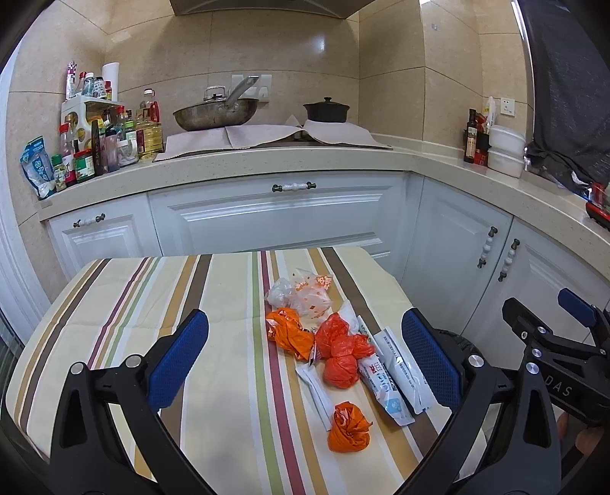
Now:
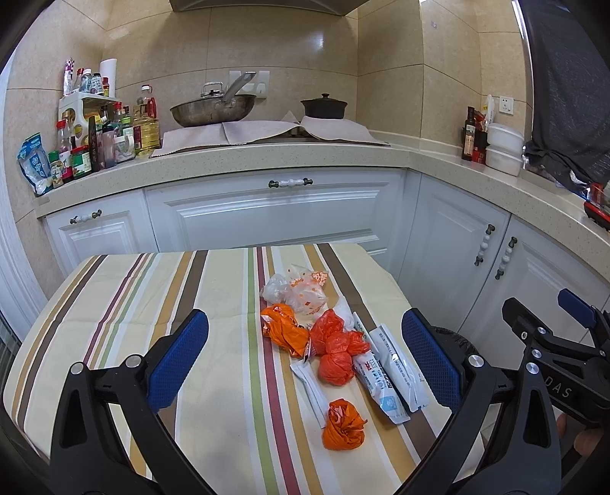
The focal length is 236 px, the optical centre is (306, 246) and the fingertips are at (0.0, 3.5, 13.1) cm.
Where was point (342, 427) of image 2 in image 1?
[348, 429]
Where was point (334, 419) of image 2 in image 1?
[340, 421]
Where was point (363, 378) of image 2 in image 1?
[368, 381]
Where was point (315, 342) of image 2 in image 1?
[321, 345]
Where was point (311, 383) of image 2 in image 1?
[317, 386]
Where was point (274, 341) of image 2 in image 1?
[279, 345]
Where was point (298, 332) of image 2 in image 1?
[303, 336]
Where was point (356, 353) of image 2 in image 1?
[361, 356]
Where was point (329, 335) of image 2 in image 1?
[334, 338]
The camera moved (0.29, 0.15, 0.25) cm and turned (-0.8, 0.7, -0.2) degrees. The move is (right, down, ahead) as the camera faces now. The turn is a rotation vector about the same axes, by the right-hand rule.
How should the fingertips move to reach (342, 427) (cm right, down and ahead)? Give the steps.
In image 1: (348, 429)
Lens distortion: too large to triangulate
Estimated depth ≈ 17.9 cm
Right of the camera ≈ 3.6 cm
Down from the camera ≈ 17.8 cm
Offset = (right, down, depth) − fingertips = (3.6, 17.8, 17.9) − (0.0, 3.5, 13.1) = (3.6, 14.3, 4.8) cm
Between the fingers? no
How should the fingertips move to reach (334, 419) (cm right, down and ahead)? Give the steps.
In image 1: (340, 421)
Lens distortion: too large to triangulate
Estimated depth ≈ 18.6 cm
Right of the camera ≈ 2.9 cm
Down from the camera ≈ 17.2 cm
Offset = (right, down, depth) − fingertips = (2.9, 17.2, 18.6) − (0.0, 3.5, 13.1) = (2.9, 13.7, 5.5) cm
Between the fingers? no
